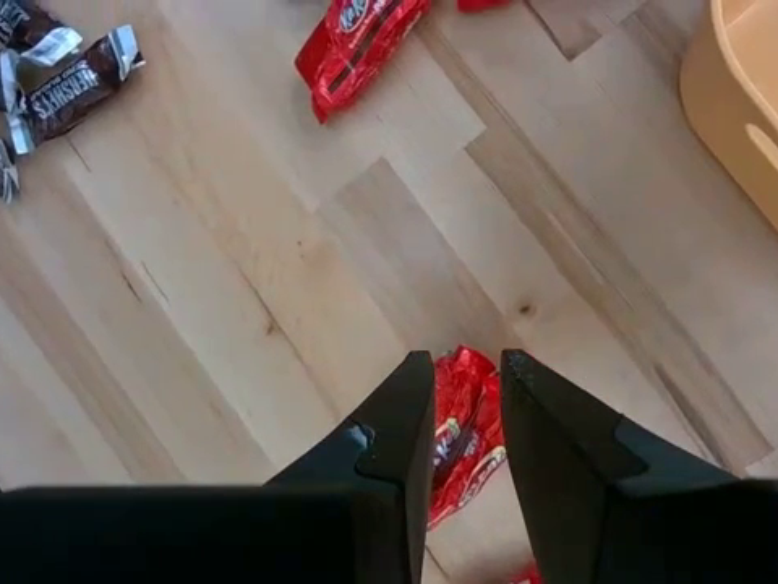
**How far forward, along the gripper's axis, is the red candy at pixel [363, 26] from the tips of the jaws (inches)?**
Roughly 5.7 inches.

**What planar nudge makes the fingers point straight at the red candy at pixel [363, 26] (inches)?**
Left by 1.5 inches, up by 3.2 inches.

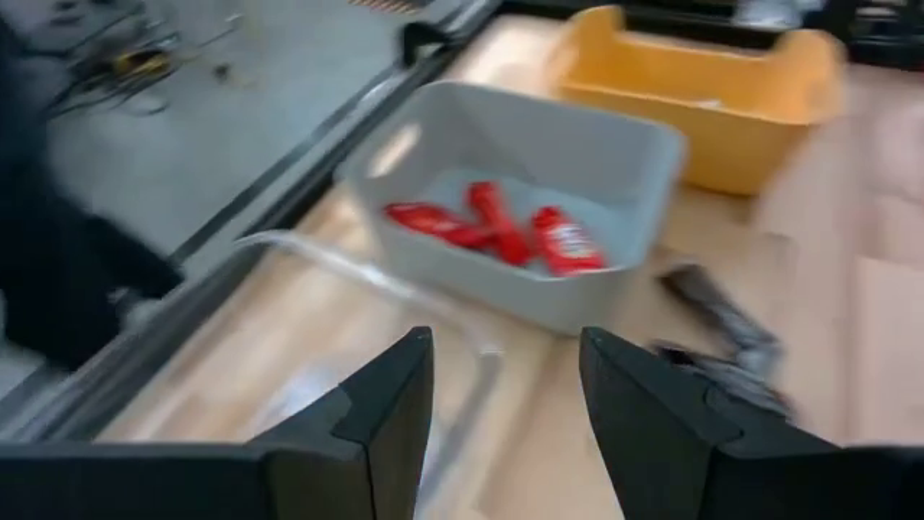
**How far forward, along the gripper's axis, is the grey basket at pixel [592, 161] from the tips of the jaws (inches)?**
Roughly 10.1 inches.

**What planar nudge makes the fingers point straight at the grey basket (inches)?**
Right by 3.3 inches, up by 0.3 inches.

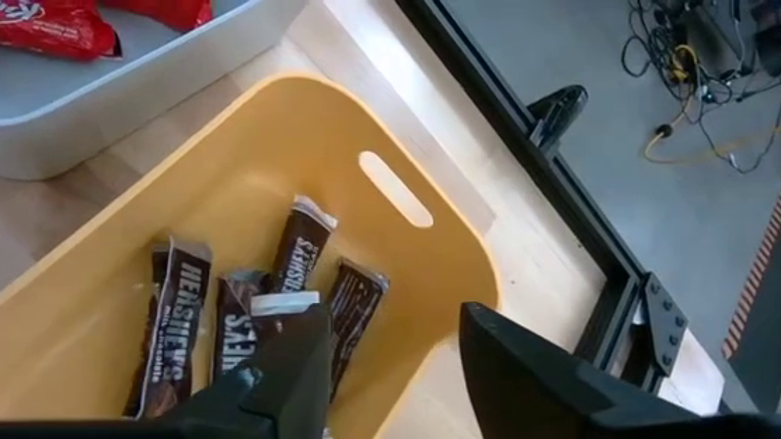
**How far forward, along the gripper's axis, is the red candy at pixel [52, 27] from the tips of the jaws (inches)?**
Roughly 4.7 inches.

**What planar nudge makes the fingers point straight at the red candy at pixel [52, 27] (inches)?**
Left by 5.7 inches, up by 3.0 inches.

